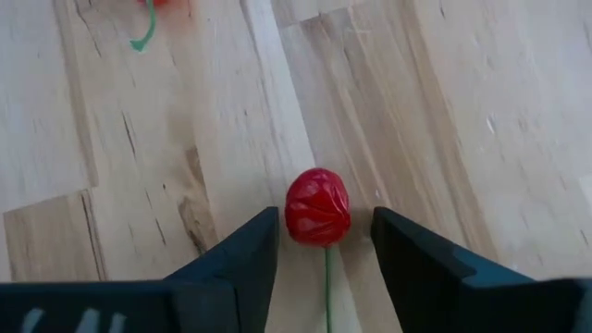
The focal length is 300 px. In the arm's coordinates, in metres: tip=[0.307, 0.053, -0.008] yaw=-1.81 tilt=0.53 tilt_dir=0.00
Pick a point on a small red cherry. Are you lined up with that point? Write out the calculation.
Small red cherry: at (317, 205)
Where the gripper would land: (329, 219)
Offset right in the image ≈ -0.003 m
Offset up in the image ≈ 0.005 m
Image right, in the arm's axes = (cos(yaw), sin(yaw)) = (cos(-1.81), sin(-1.81)) = (-0.237, -0.972)
Image up, in the arm's axes = (-sin(yaw), cos(yaw)) = (0.972, -0.237)
Move = offset right × image right + offset up × image up = -0.003 × (-0.237, -0.972) + 0.005 × (0.972, -0.237) = (0.006, 0.002) m
Target = tip + move = (0.307, 0.053) + (0.006, 0.002) = (0.313, 0.055) m
Length of the move = √(0.006² + 0.002²) = 0.006 m
Lined up (within 0.02 m)? 0.006 < 0.02, so yes
